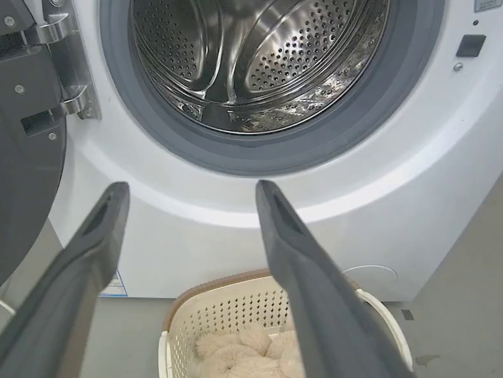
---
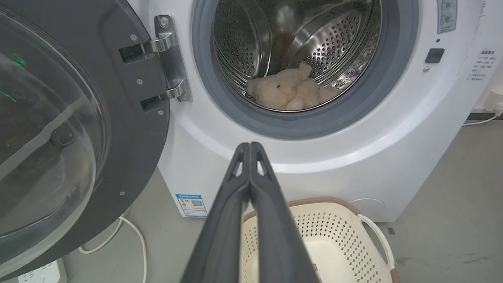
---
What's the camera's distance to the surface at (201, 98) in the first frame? 0.462 m
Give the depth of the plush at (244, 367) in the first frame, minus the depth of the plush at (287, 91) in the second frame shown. -0.129 m
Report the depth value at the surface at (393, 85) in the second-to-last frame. 0.380 m
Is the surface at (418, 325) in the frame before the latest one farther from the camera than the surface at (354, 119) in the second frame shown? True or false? true
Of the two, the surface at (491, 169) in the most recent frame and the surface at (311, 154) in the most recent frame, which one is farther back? the surface at (491, 169) in the most recent frame
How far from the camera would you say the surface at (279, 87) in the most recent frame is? 0.562 m
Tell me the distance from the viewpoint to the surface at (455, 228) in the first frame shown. 0.509 m
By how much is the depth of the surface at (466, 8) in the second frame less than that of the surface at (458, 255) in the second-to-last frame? 0.507 m
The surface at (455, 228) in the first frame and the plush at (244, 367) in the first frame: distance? 0.368 m
